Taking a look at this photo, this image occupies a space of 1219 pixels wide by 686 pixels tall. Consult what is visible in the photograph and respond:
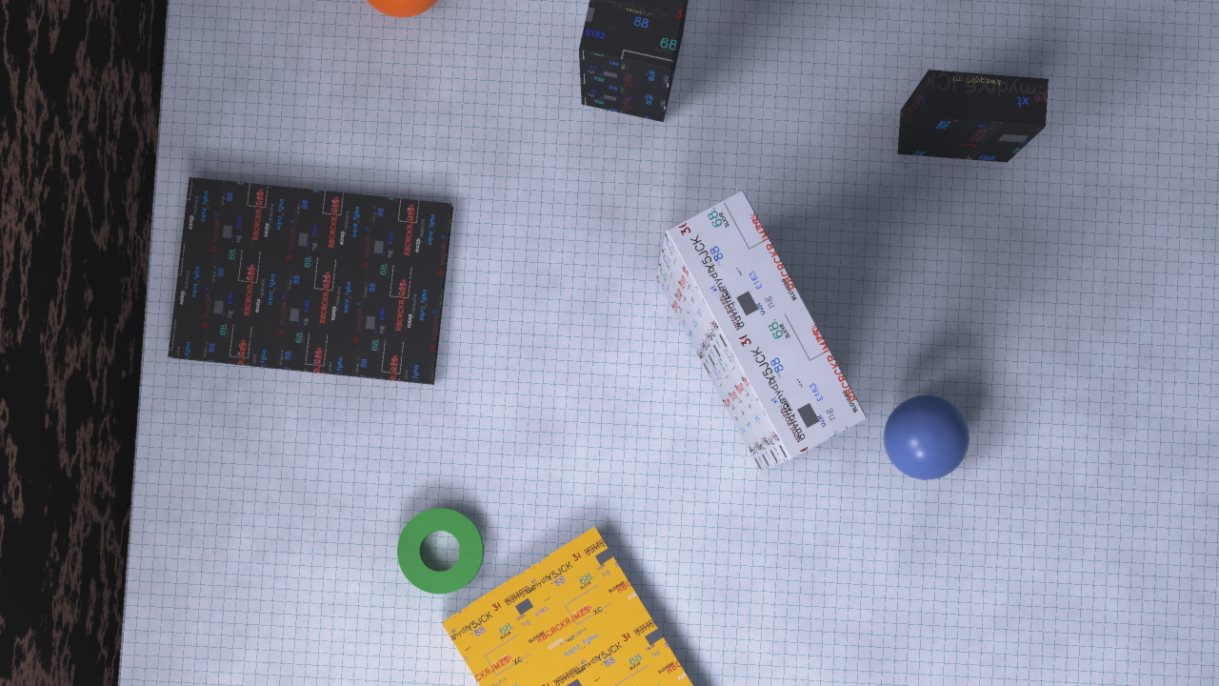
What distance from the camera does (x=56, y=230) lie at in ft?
7.144

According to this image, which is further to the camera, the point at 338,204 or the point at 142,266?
the point at 142,266

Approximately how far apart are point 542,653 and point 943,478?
347 millimetres

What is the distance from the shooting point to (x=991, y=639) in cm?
183.8

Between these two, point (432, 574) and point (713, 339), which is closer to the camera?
point (713, 339)

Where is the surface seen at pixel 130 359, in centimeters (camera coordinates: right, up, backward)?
(-52.5, -1.8, -254.4)

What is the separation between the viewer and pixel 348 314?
1.841 m

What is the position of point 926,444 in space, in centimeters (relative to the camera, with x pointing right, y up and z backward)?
(24.4, -7.8, -178.5)

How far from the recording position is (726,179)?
1.869 metres

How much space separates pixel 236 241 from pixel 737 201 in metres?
0.474

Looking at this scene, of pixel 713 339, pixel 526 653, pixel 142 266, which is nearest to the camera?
pixel 713 339

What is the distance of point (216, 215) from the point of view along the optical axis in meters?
1.848

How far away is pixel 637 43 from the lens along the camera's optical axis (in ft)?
5.453

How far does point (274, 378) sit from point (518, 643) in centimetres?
28.8

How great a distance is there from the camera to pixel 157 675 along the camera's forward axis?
1.835 metres

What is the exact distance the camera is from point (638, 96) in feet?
5.866

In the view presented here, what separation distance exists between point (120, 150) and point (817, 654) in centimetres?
100.8

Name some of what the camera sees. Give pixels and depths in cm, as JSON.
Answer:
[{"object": "book", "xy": [310, 280], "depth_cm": 184.4}, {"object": "ball", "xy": [926, 437], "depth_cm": 178.5}]
